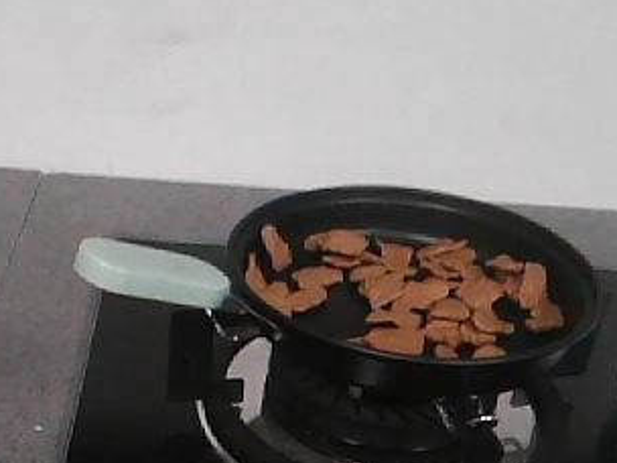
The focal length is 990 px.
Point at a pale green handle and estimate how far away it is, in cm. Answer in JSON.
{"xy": [153, 273], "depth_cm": 37.1}
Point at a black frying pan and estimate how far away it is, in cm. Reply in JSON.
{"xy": [577, 329], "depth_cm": 40.9}
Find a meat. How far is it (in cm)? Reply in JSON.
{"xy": [415, 289], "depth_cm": 45.9}
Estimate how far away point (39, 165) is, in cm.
72.0
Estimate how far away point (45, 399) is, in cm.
49.7
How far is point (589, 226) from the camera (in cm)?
69.5
